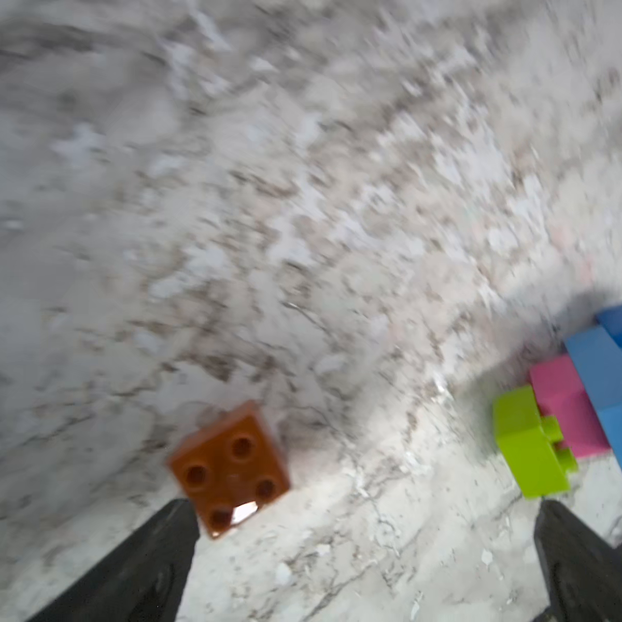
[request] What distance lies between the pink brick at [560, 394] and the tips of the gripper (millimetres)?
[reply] 103 millimetres.
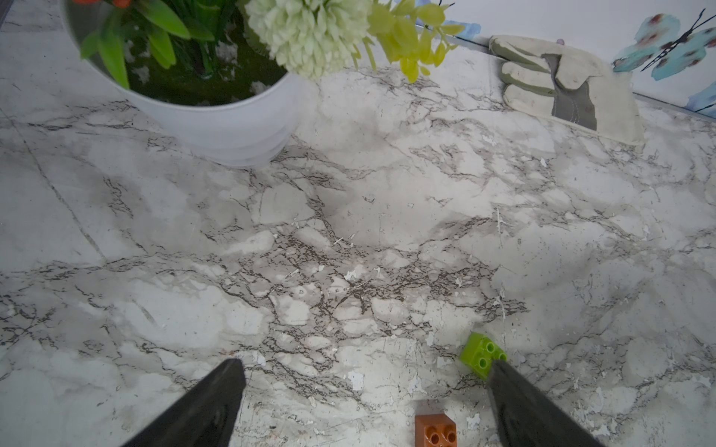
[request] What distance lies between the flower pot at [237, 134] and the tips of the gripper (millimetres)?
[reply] 150 millimetres.
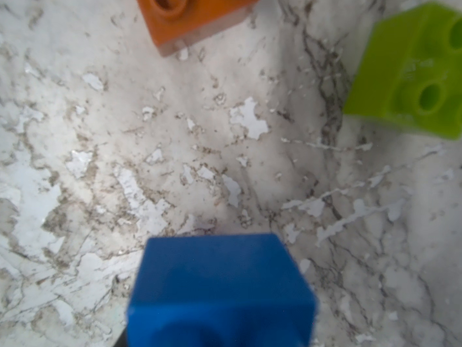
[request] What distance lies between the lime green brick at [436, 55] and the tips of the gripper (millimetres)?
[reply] 112 millimetres.
